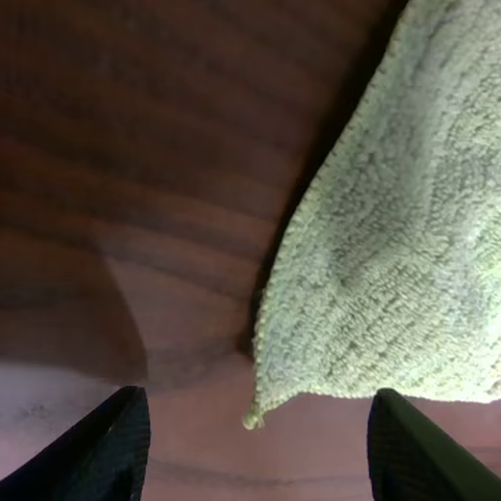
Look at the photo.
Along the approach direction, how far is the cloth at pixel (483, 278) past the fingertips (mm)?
About 47 millimetres.

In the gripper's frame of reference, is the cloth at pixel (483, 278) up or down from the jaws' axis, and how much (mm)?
5 millimetres up.

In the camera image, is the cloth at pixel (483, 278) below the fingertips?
No.

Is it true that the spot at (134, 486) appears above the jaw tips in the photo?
No.

